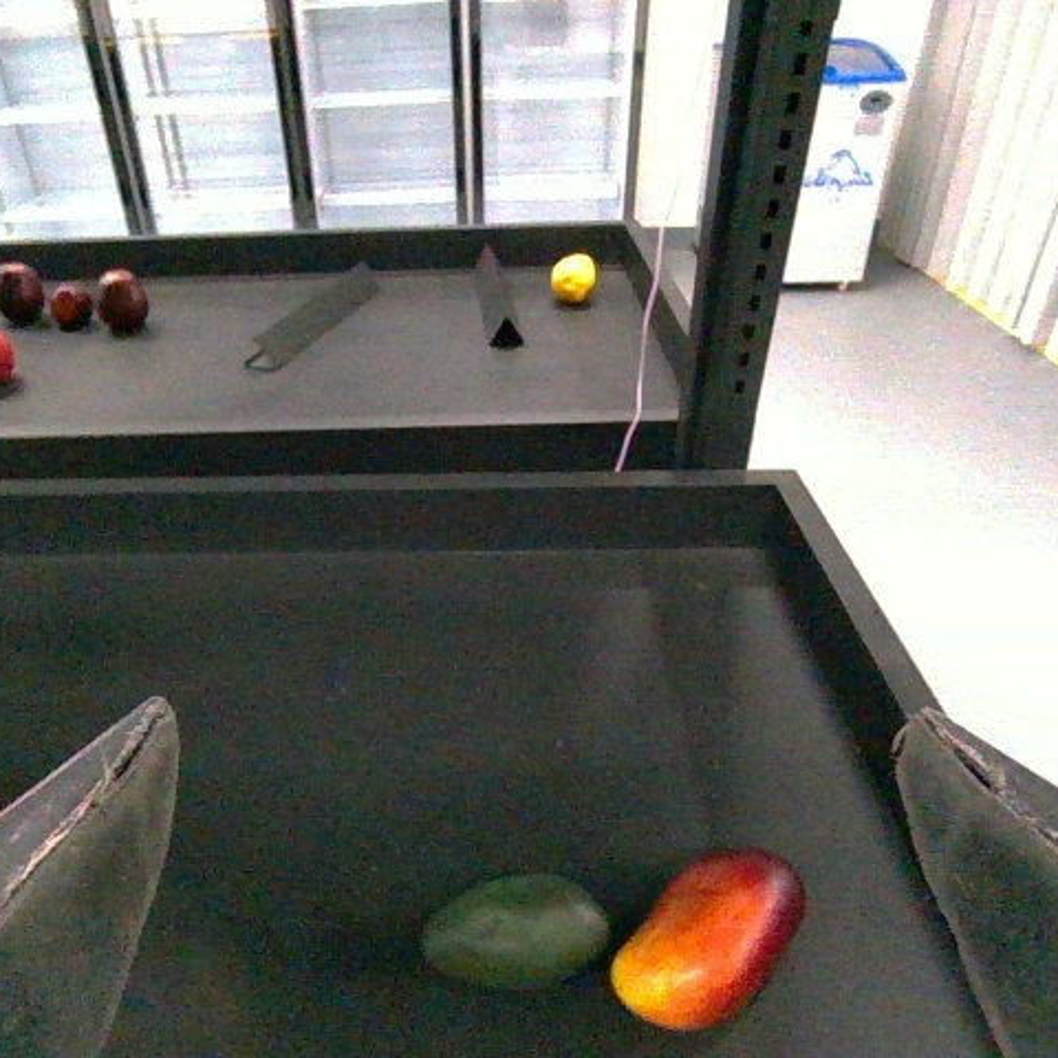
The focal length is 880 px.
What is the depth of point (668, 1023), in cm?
43.8
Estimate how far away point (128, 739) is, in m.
0.09
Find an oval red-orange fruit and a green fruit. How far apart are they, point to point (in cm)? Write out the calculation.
Oval red-orange fruit: at (708, 948), depth ≈ 44.5 cm
Green fruit: at (521, 931), depth ≈ 45.8 cm
Difference across the image ≈ 9.5 cm
Depth difference = 45.8 − 44.5 = 1.3 cm
Distance = √(difference across the image² + depth difference²) = √(9.5² + 1.3²) = 9.6 cm
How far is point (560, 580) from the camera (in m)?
0.79
